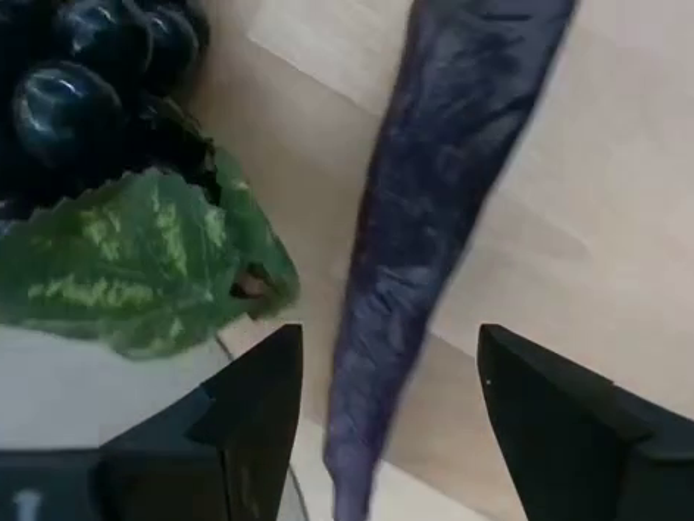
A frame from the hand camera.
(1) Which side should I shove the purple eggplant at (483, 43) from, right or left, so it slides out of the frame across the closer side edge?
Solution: Left.
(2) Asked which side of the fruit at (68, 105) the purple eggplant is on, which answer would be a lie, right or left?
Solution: Left.
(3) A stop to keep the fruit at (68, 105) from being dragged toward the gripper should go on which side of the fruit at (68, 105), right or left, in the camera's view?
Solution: Right.
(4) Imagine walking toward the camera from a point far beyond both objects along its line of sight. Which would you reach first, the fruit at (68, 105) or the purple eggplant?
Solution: The purple eggplant.
